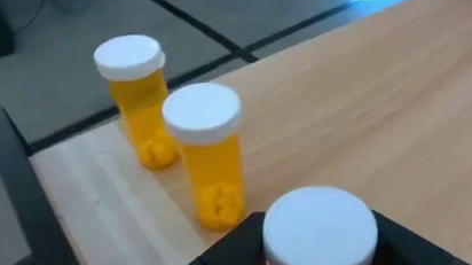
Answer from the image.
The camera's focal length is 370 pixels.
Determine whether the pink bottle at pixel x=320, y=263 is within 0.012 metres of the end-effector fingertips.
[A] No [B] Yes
A
